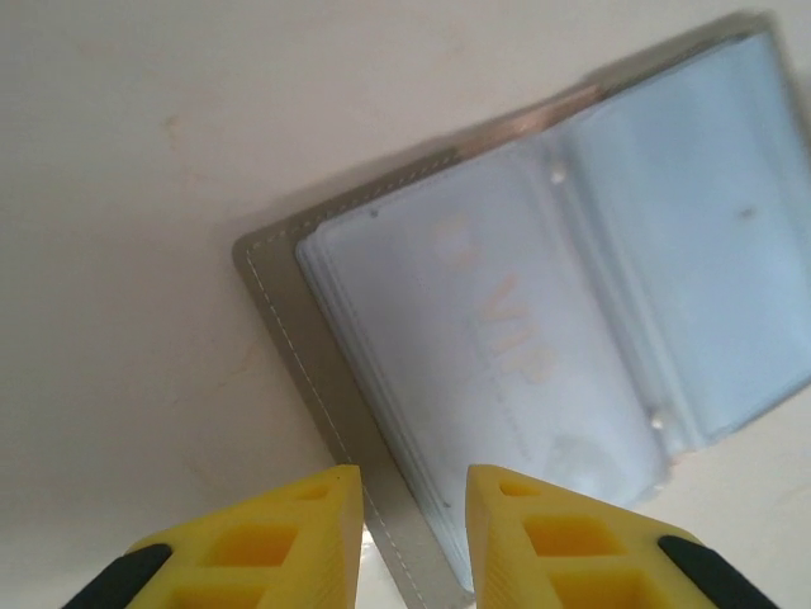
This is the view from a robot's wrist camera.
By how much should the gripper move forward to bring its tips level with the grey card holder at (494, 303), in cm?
3.5 cm

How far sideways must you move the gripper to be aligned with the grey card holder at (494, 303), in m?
Right by 0.019 m

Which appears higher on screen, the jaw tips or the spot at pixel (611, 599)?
The jaw tips

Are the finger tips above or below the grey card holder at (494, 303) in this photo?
Below

